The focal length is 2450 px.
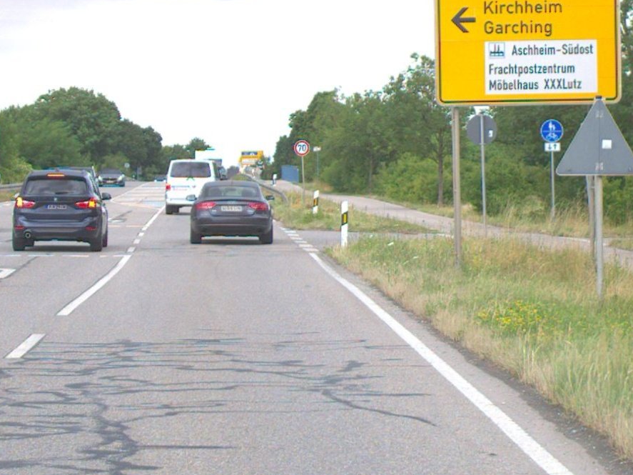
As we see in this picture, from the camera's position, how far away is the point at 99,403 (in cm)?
1606

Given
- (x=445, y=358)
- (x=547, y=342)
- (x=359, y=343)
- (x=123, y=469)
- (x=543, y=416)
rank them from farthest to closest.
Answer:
(x=359, y=343)
(x=445, y=358)
(x=547, y=342)
(x=543, y=416)
(x=123, y=469)

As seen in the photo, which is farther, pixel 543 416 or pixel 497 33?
pixel 497 33

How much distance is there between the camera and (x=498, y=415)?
15369mm

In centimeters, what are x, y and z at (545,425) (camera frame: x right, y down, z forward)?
(138, 112, 1475)

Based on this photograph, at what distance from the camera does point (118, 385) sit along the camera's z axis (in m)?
17.6

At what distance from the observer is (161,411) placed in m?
15.6

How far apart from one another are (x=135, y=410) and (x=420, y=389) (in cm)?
239

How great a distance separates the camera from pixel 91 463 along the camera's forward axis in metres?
12.8

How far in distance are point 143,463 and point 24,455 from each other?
80cm

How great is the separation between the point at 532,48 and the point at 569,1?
2.72 feet

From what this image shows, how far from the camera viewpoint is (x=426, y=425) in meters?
14.8

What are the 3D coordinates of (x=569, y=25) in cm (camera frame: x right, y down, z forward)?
(355, -296, 3440)

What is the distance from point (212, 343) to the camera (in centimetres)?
2159

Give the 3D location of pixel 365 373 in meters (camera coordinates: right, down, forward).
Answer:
(0.37, 1.01, 18.34)

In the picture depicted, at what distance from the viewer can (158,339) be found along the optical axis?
22.3 meters

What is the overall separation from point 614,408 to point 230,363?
224 inches

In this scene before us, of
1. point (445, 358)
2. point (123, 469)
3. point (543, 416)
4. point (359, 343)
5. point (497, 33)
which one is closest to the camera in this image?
point (123, 469)

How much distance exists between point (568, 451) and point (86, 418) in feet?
10.8

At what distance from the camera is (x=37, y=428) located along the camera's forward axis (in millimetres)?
14456

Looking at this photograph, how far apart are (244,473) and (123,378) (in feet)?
19.2

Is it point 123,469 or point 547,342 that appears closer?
point 123,469
